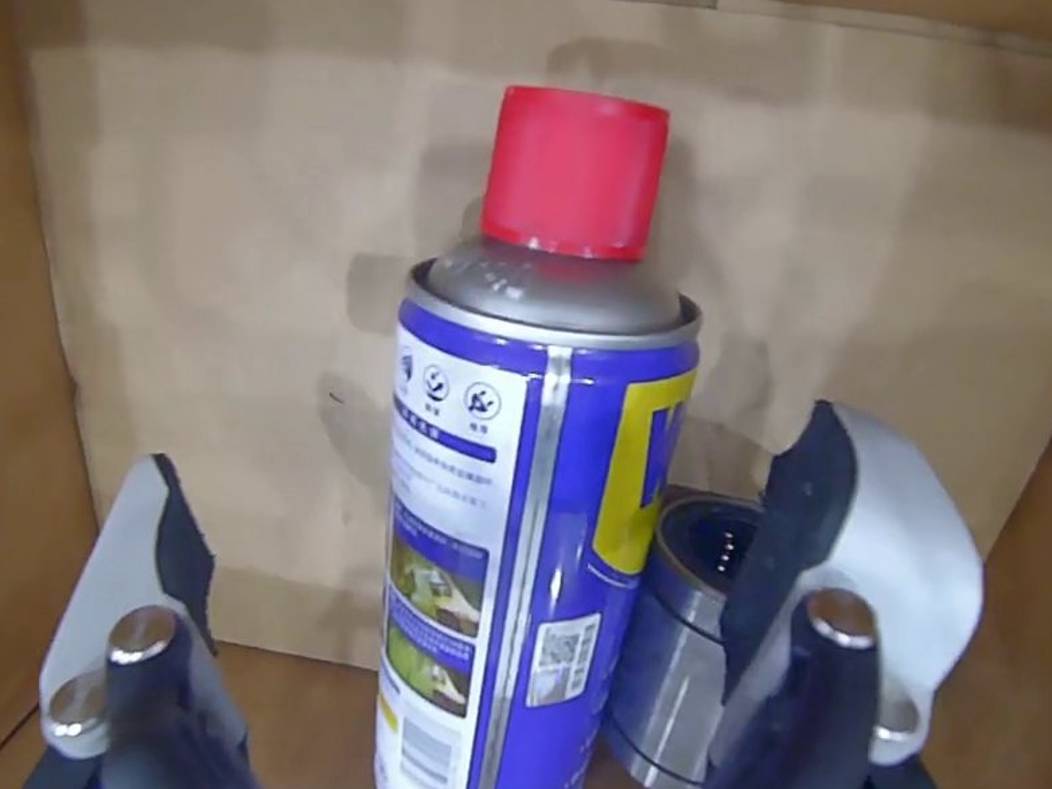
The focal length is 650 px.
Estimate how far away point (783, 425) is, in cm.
17.3
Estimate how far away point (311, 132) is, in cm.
16.0
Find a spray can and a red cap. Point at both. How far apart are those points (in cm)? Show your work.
Spray can: pixel (544, 356), depth ≈ 10.7 cm
Red cap: pixel (573, 174), depth ≈ 10.7 cm
Offset in the image plane ≈ 3.1 cm
Depth offset = 10.7 - 10.7 = 0.0 cm
Distance = √(offset in the image plane² + depth offset²) = √(3.1² + 0.0²) = 3.1 cm
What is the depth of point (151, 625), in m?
0.082
